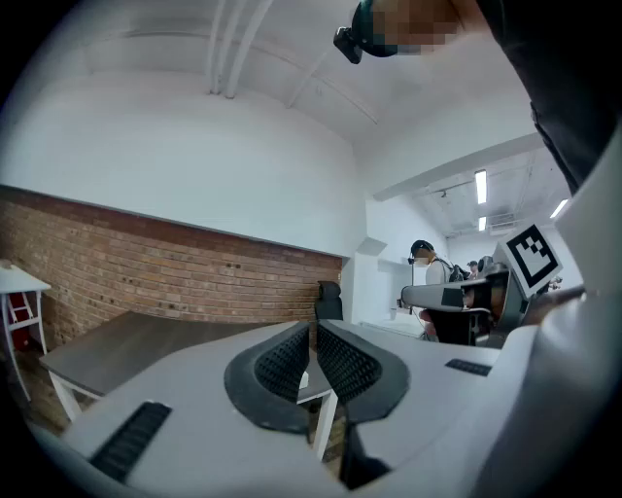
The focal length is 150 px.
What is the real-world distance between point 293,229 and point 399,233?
192.6 centimetres

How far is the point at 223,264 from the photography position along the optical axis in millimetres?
1007

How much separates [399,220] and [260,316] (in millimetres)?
2547

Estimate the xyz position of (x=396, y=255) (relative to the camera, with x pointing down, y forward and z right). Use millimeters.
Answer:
(118, 2060, 1270)

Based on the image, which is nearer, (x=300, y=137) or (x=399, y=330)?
(x=399, y=330)

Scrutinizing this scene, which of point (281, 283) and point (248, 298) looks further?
point (281, 283)

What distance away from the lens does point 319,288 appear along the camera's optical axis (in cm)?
131.8

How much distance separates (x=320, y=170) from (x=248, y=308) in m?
1.50

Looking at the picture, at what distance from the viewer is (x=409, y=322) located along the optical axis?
4.221 feet

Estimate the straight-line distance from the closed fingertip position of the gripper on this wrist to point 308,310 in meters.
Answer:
1.35

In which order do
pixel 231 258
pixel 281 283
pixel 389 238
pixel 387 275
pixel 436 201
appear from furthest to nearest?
pixel 436 201, pixel 387 275, pixel 389 238, pixel 281 283, pixel 231 258

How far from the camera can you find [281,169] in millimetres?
1226

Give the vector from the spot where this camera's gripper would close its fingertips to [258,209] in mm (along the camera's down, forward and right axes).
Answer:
(-347, 965, -430)

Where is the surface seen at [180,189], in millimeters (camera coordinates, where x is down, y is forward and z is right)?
(-407, 775, -921)

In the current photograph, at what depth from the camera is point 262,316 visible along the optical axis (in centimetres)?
110.8

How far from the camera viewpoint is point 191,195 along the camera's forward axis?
820 millimetres

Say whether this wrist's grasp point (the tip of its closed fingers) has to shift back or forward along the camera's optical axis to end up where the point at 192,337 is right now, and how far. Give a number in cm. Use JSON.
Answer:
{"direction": "forward", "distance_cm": 50.7}

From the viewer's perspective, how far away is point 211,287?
936 millimetres

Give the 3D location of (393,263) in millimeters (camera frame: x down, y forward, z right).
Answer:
(234, 2036, 1207)

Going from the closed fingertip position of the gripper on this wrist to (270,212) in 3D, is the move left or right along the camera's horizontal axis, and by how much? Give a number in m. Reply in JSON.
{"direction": "left", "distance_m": 0.343}

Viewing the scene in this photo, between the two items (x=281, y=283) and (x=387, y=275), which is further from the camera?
(x=387, y=275)

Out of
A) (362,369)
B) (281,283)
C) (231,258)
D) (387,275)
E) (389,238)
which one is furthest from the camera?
(387,275)

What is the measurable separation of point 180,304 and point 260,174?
1.18 m

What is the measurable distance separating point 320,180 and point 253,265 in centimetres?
106.5

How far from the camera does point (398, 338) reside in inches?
2.78

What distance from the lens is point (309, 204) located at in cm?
133.8

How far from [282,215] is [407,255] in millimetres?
2254
